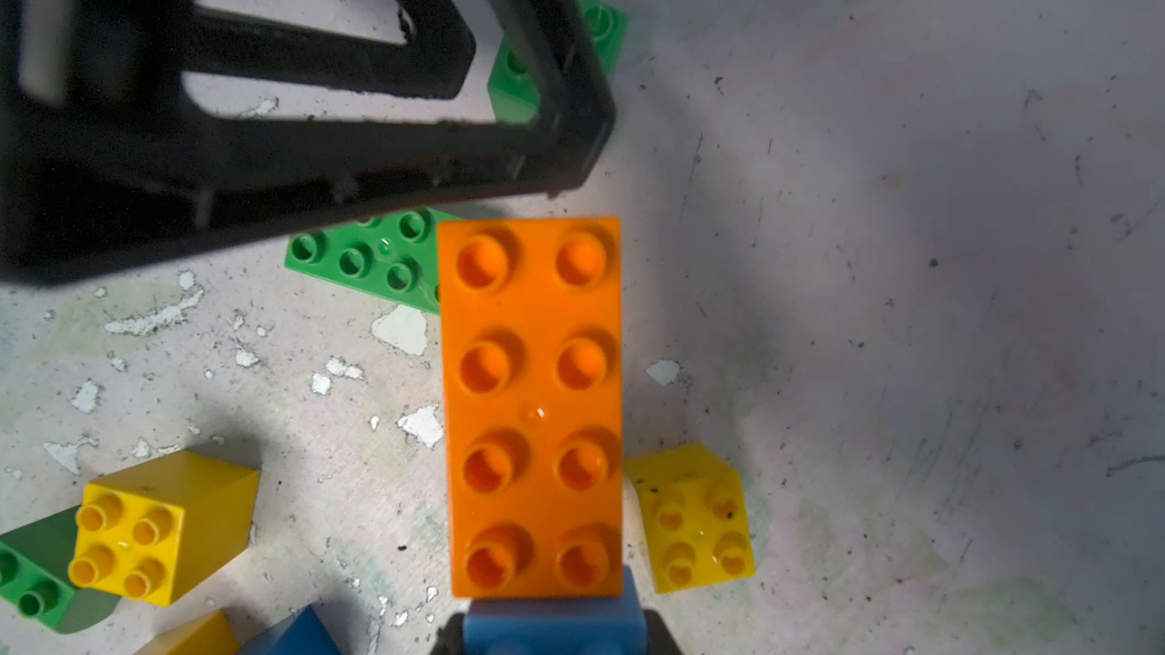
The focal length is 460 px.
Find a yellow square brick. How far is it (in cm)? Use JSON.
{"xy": [684, 482], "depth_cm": 14.4}
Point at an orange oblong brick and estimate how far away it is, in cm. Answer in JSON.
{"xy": [529, 277], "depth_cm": 8.0}
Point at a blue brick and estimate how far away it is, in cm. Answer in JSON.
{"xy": [556, 653], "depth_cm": 7.8}
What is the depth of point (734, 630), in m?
0.187
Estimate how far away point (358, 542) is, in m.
0.184
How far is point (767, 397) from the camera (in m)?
0.180
